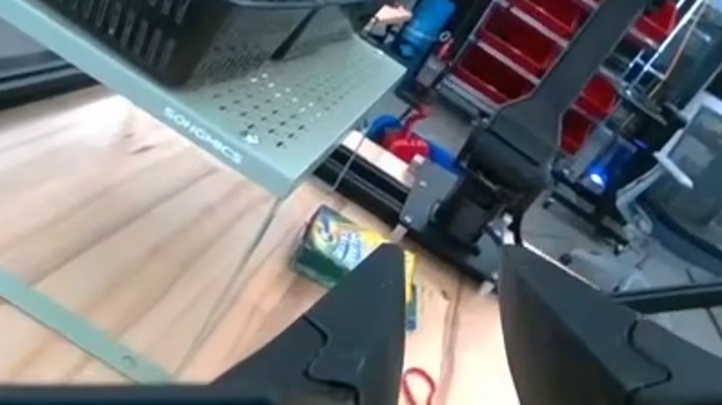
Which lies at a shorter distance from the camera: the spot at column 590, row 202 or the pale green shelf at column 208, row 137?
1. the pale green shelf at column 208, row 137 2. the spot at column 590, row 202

1

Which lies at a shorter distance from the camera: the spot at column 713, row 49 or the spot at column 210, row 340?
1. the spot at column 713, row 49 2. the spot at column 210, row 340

2

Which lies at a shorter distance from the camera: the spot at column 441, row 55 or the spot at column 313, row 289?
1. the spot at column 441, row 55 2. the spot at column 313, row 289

2

